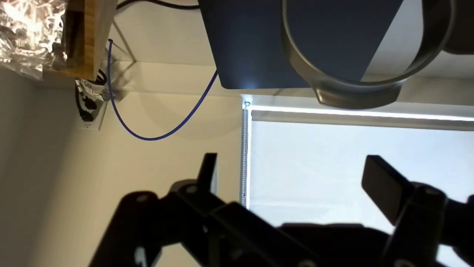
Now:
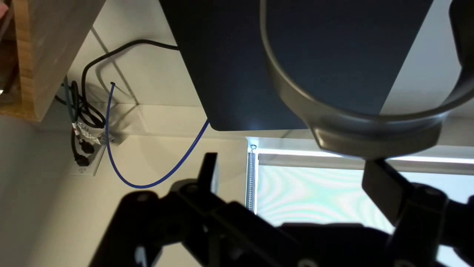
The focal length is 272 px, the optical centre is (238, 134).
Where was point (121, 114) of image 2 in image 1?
[119, 71]
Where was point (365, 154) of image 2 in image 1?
[352, 106]
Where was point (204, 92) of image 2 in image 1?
[219, 56]
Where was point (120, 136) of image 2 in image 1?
[120, 93]
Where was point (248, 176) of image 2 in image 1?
[243, 131]
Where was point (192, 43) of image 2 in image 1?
[214, 15]
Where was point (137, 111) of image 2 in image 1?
[135, 68]
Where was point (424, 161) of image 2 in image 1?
[400, 117]
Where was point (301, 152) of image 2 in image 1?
[291, 109]
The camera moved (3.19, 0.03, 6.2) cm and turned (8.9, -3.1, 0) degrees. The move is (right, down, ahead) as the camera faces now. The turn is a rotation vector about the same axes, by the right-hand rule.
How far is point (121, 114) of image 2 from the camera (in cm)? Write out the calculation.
In image 1: (119, 71)
Lens distortion: small
With the camera's turn undone = (119, 71) rotated by (-8.9, 3.1, 0) degrees = (139, 115)
Parallax in x = 139 - 121 = 18 px
Pixels from centre = 139 - 238 = -99 px
Depth = (focal length * move right - pixels from centre * move ahead) / parallax = (272 * 3.19 - (-99) * 6.2) / 18 = (867.68 - (-613.8)) / 18 = 1481.48 / 18 = 82.3 cm
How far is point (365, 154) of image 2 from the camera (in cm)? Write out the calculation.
In image 1: (352, 106)
Lens distortion: small
With the camera's turn undone = (352, 106) rotated by (-8.9, 3.1, 0) degrees = (369, 148)
Parallax in y = 148 - 154 = -6 px, too small to triangulate
Depth ~ 14.7 cm
